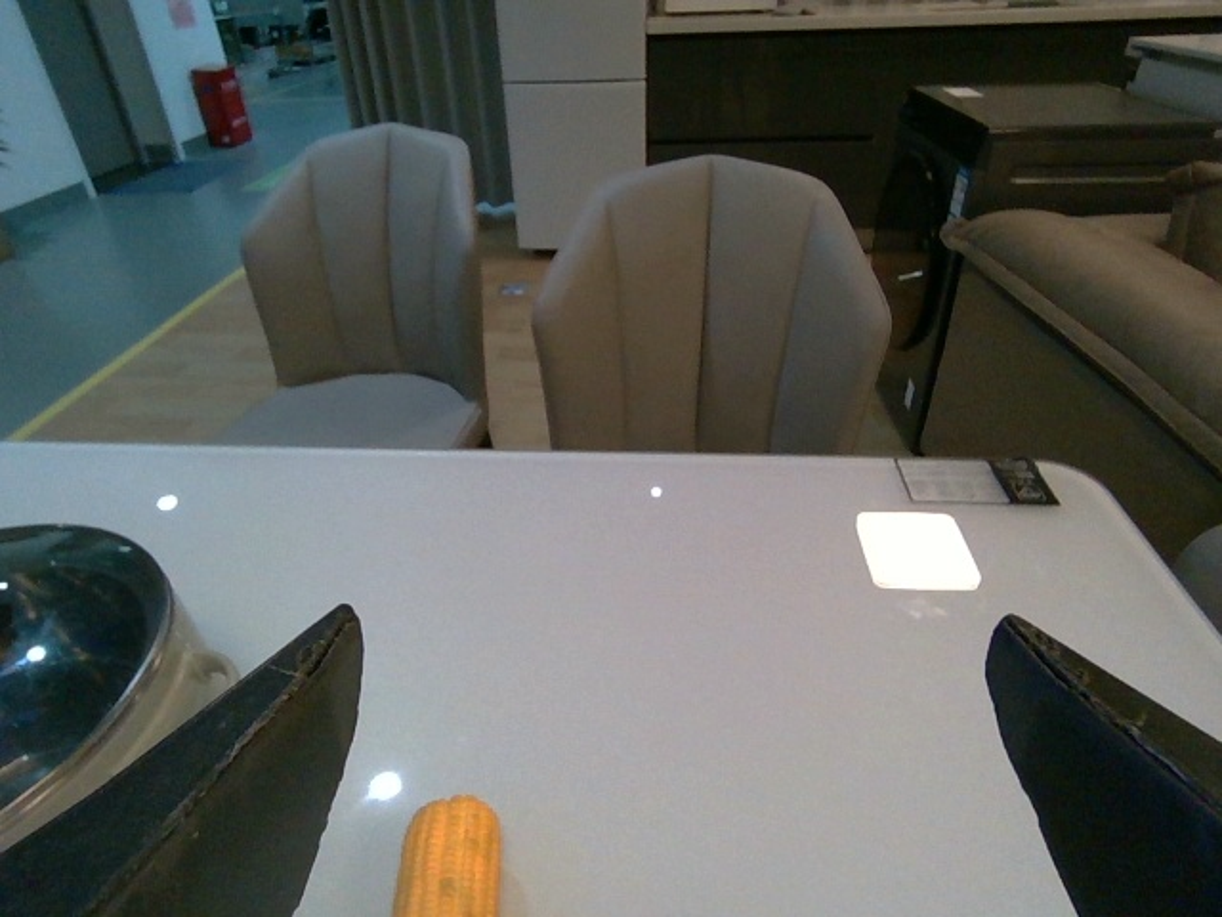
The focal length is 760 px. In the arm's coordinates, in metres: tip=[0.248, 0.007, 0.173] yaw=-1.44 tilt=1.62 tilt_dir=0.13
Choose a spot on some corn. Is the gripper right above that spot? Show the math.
Corn: pixel (451, 845)
Going straight down, the gripper lands: below the picture
Gap right in the picture ≈ -0.097 m
Gap up in the picture ≈ 0.171 m
Picture right, in the arm's axes = (cos(yaw), sin(yaw)) = (cos(-1.44), sin(-1.44)) = (0.130, -0.991)
Picture up, in the arm's axes = (-sin(yaw), cos(yaw)) = (0.991, 0.130)
Move = gap right × picture right + gap up × picture up = -0.097 × (0.130, -0.991) + 0.171 × (0.991, 0.130) = (0.157, 0.118) m
New position = tip + move = (0.248, 0.007) + (0.157, 0.118) = (0.405, 0.125) m
Length of the move = √(0.157² + 0.118²) = 0.196 m
Lined up (within 0.02 m)? 0.196 ≥ 0.02, so no
